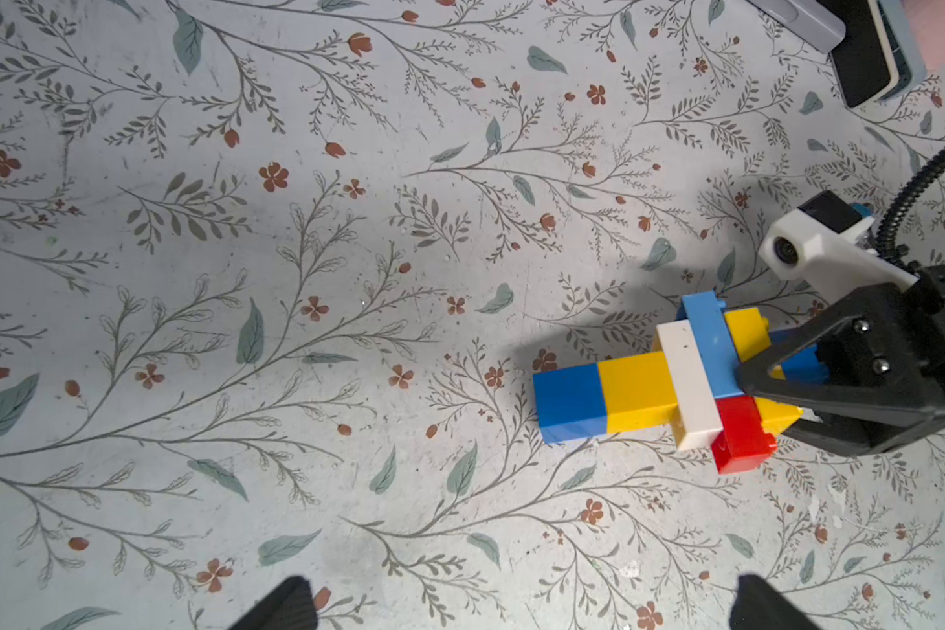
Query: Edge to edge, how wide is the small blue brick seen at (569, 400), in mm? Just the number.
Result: 39
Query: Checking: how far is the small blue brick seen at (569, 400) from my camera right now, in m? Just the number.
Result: 0.247
